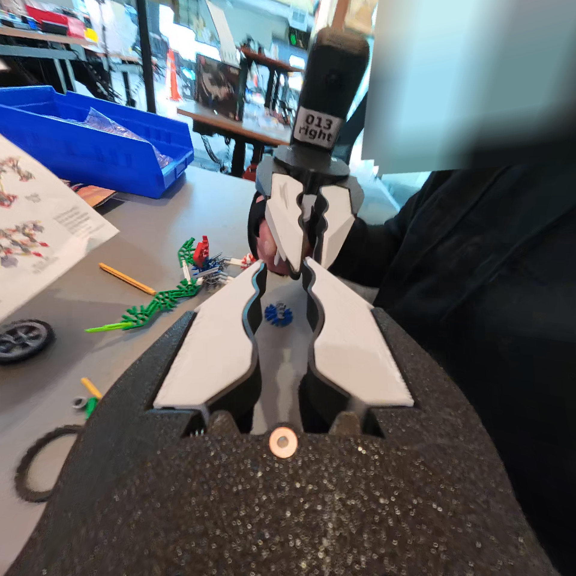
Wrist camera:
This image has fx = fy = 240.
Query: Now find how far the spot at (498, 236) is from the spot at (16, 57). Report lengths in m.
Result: around 3.032 m
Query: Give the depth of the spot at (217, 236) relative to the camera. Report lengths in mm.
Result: around 433 mm
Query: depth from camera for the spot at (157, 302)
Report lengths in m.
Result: around 0.278 m
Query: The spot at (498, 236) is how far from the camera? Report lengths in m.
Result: around 0.229 m
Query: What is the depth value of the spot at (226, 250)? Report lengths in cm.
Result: around 40.8 cm
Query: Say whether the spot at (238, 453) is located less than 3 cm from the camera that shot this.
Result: no
